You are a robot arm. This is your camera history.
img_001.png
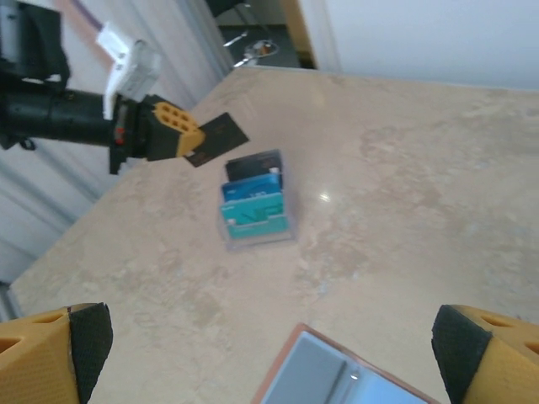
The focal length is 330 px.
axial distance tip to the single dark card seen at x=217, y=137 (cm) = 32.7
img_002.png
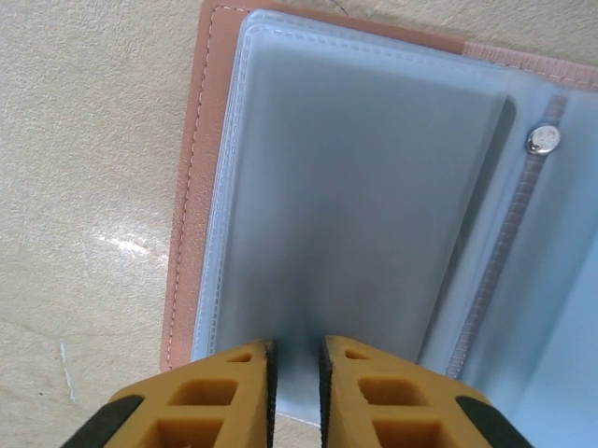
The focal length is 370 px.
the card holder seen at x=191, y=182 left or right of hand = left
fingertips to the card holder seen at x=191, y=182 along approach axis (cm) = 2.3
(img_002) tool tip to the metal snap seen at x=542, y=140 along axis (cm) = 1.5
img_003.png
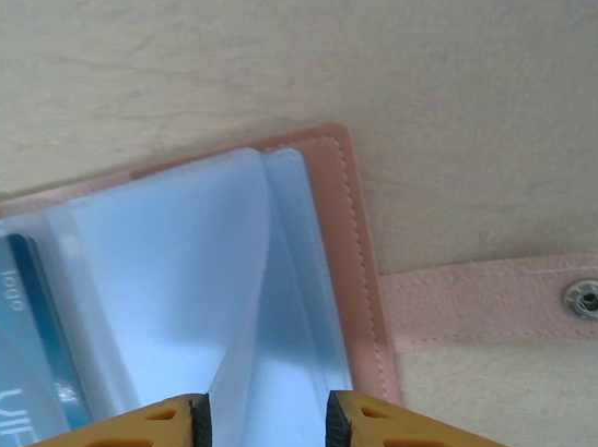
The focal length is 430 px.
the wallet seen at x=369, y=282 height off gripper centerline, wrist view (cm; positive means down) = -1.5
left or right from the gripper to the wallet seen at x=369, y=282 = right
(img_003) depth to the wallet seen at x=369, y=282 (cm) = 11.4
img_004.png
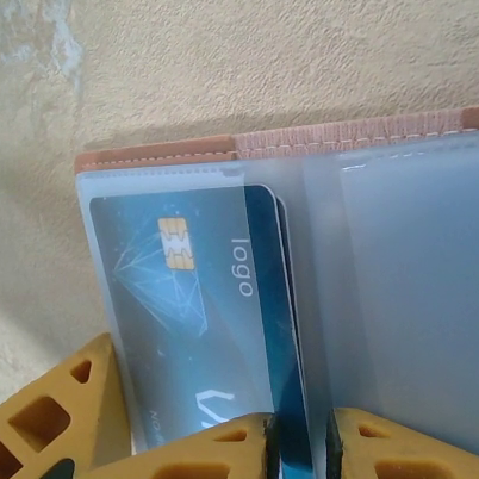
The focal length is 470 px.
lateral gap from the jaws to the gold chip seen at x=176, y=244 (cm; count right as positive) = -2.7
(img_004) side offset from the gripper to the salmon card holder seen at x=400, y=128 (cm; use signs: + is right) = 1.6
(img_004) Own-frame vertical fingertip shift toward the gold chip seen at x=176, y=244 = up
